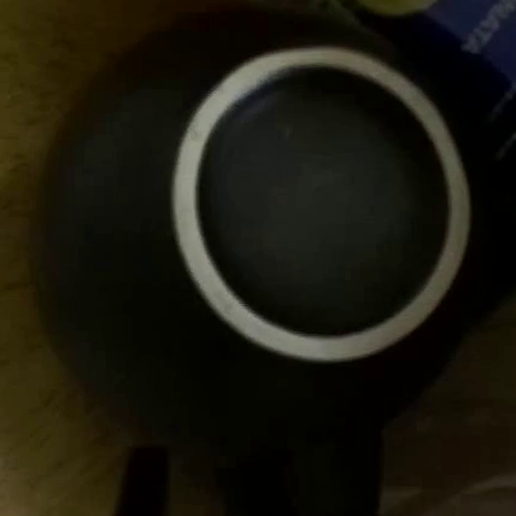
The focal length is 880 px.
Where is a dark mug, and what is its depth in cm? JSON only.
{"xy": [132, 305], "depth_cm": 17.3}
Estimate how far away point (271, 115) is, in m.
0.165
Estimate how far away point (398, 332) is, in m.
0.168
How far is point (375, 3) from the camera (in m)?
0.203
